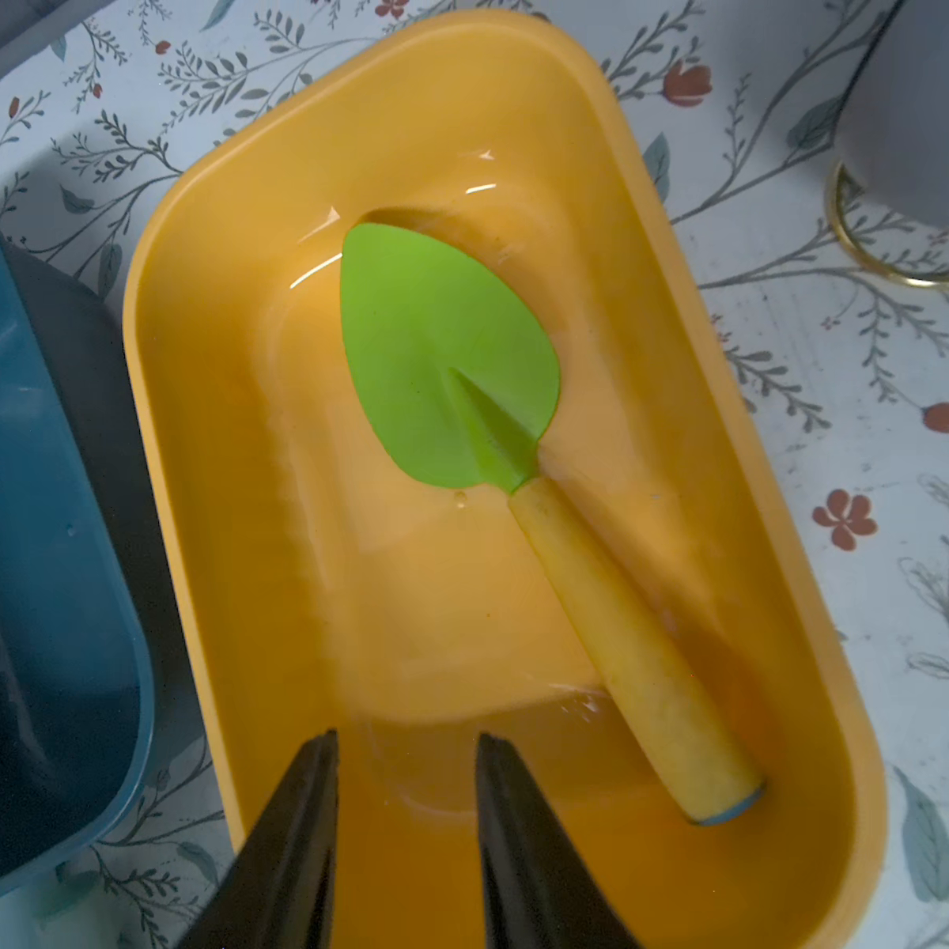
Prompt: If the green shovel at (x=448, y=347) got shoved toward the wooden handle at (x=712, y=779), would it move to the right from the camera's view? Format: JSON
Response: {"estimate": "yes"}

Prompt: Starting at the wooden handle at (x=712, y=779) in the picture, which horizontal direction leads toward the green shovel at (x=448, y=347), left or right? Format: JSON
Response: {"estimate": "left"}

